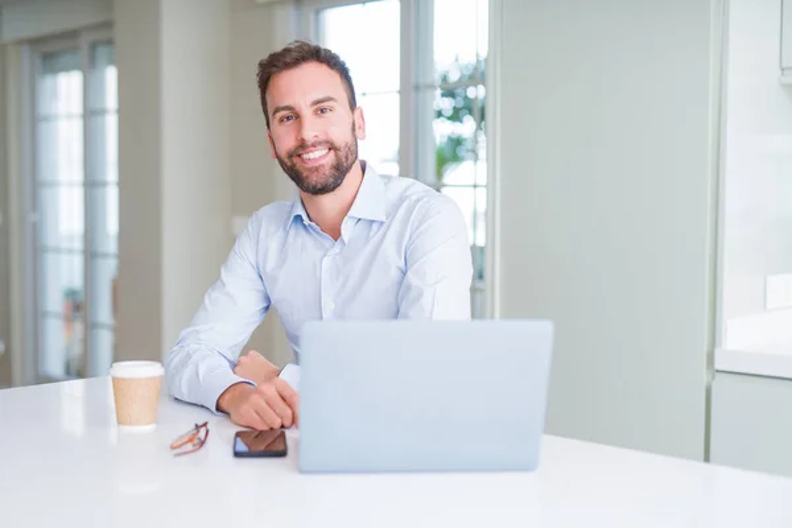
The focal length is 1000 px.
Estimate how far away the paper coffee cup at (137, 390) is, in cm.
166.2
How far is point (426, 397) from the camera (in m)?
1.35
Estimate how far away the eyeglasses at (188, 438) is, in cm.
153.8
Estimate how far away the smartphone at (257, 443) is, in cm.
150.7
